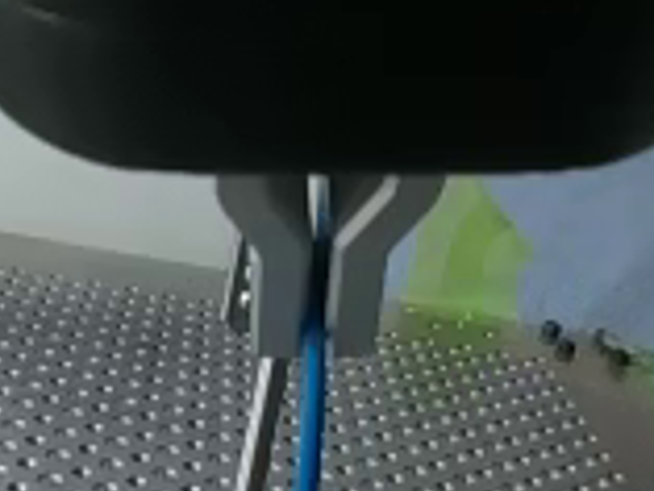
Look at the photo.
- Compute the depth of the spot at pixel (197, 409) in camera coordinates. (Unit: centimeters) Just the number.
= 52.4
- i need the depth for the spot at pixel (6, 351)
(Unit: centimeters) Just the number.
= 54.4
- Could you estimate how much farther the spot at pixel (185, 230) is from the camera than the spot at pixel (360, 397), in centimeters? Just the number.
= 61.7
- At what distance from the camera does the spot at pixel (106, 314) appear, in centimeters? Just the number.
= 61.4
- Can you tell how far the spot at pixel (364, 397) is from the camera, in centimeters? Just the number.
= 57.9
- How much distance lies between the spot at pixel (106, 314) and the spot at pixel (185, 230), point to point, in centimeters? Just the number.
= 58.3
